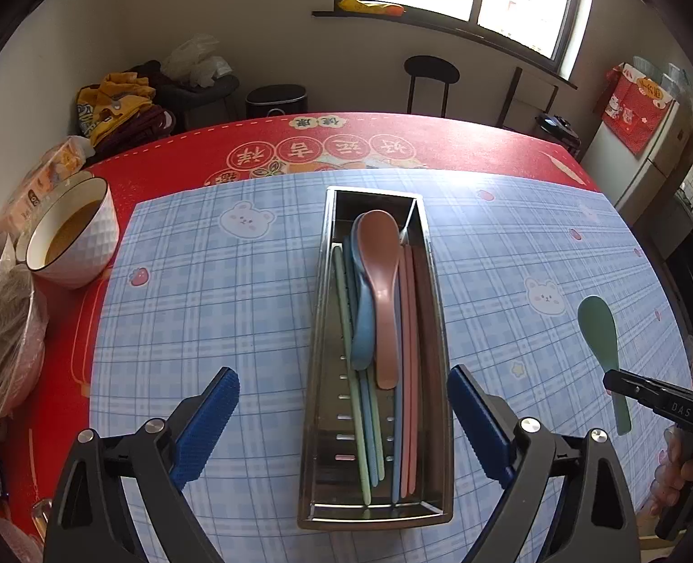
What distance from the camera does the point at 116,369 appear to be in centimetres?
18.6

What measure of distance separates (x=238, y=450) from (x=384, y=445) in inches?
4.33

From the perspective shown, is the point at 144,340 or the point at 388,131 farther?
the point at 388,131

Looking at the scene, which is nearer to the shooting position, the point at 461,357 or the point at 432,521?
the point at 432,521

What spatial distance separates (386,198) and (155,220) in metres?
0.28

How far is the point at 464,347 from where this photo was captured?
8.99 inches

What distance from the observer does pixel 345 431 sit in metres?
0.18

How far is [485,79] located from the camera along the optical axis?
39.44 inches

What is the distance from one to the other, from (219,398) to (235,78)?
3.668 feet

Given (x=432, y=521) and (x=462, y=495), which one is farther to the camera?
(x=462, y=495)

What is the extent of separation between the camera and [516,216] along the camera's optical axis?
1.115 feet

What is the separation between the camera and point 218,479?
6.03 inches

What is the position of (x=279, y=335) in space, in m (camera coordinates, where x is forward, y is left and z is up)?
(0.224, 0.055, -0.044)

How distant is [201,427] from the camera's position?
6.6 centimetres

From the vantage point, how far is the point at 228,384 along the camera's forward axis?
89mm

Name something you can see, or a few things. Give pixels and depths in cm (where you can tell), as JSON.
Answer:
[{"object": "long steel utensil tray", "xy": [440, 333], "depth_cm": 19.2}, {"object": "white bowl", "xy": [78, 234]}, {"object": "pink spoon", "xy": [381, 279], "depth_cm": 22.3}, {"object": "covered dish", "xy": [8, 333]}, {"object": "blue spoon", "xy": [360, 324], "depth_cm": 20.8}]

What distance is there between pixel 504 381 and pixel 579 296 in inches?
7.45

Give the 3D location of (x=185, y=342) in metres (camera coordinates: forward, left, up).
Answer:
(0.211, 0.141, -0.053)
